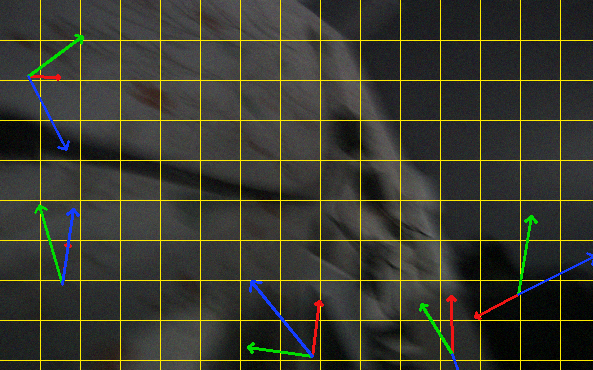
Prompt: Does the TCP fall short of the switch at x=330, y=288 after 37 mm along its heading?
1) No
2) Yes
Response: 1

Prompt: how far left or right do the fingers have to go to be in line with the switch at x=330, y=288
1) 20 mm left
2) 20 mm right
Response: 2

